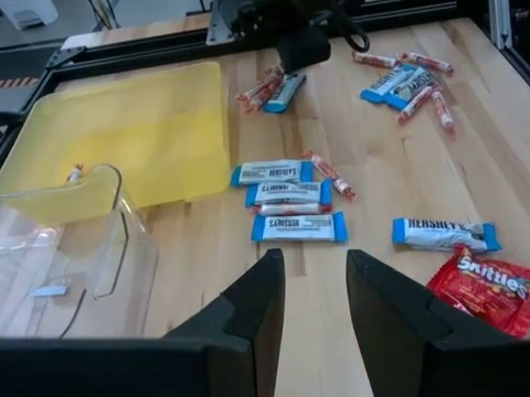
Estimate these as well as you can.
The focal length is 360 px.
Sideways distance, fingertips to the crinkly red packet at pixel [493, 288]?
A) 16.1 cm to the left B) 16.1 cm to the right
B)
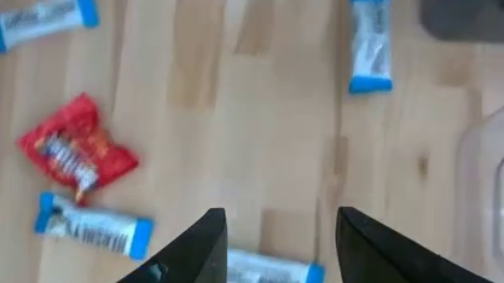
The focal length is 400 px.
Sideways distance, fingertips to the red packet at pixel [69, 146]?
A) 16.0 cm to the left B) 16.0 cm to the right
A)
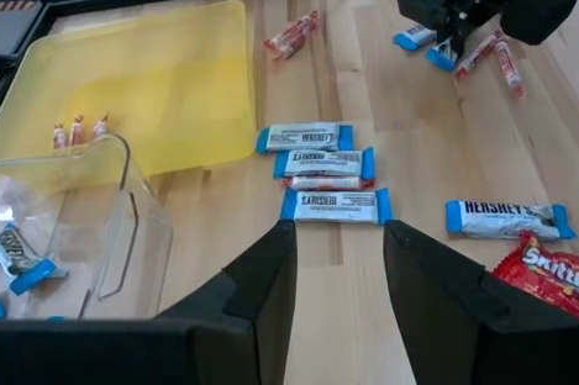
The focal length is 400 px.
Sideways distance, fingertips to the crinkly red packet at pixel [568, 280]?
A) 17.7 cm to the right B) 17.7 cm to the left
A)
